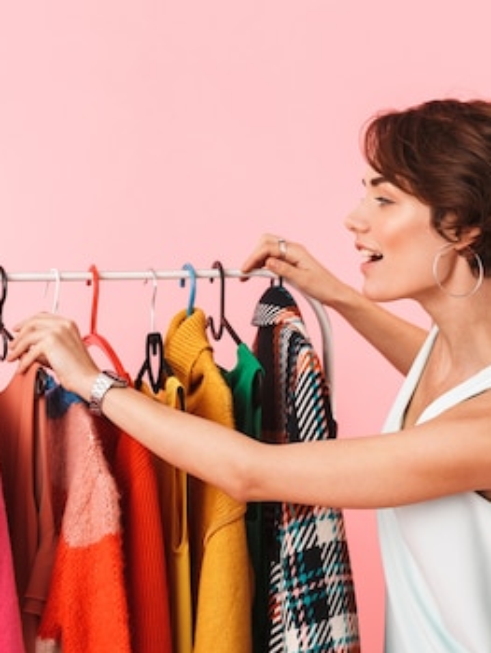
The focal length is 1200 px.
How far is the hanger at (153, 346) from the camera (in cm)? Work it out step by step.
Opposite edges: (154, 271), (138, 388)
True span ≈ 19.0 cm
Span in the image = √((154 - 138)² + (388 - 271)²) = 118 px
Distance = focal length × true span / span in the image = 1200 × 19.0 / 118 = 193.2 cm
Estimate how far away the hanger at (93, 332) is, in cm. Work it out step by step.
Opposite edges: (90, 265), (122, 377)
True span ≈ 18.5 cm
Span in the image = √((122 - 90)² + (377 - 265)²) = 116 px
Distance = focal length × true span / span in the image = 1200 × 18.5 / 116 = 191.4 cm
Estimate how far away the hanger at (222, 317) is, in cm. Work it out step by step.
Opposite edges: (216, 260), (236, 345)
True span ≈ 14.3 cm
Span in the image = √((236 - 216)² + (345 - 260)²) = 87 px
Distance = focal length × true span / span in the image = 1200 × 14.3 / 87 = 197.2 cm
